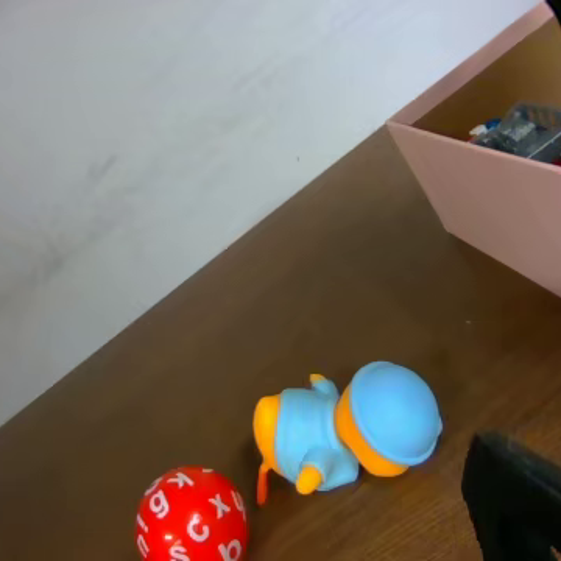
<question>For the red ball at column 190, row 511 to be kept by the crop, which half of the frame should be trimmed off, right or left?</question>
<answer>right</answer>
<question>Scanning the photo from the right edge inward, does the blue-orange duck toy at column 326, row 433 show up later than the red ball at column 190, row 511?</question>
<answer>no</answer>
